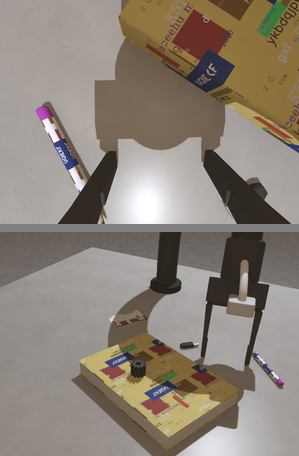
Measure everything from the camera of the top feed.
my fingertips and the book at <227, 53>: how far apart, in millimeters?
Approximately 104 mm.
